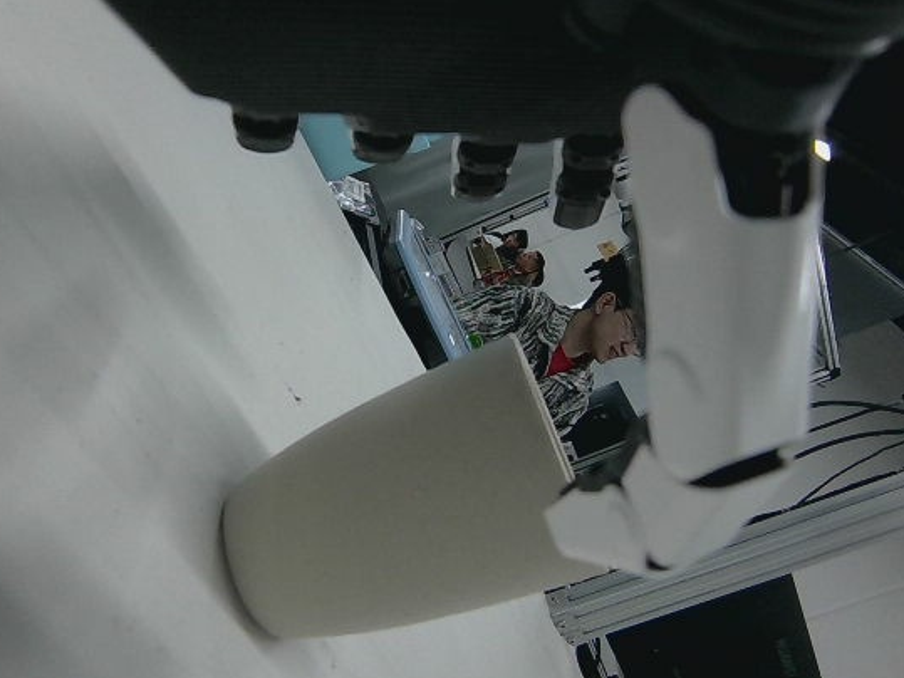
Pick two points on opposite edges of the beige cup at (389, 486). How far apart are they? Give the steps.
True span ≈ 6.1 cm
Opposite edges: (362, 406), (433, 616)
Apparent span = sqrt((433 - 362)^2 + (616 - 406)^2) = 222 px
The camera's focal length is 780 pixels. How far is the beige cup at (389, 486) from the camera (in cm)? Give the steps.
Distance from the camera = focal length * true span / apparent span = 780 * 6.1 / 222 = 21.4 cm
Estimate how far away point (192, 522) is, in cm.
22.0
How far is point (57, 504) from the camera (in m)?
0.170
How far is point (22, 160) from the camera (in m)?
0.209
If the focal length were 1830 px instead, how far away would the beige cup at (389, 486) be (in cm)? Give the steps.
Distance from the camera = focal length * true span / apparent span = 1830 * 6.1 / 222 = 50.3 cm
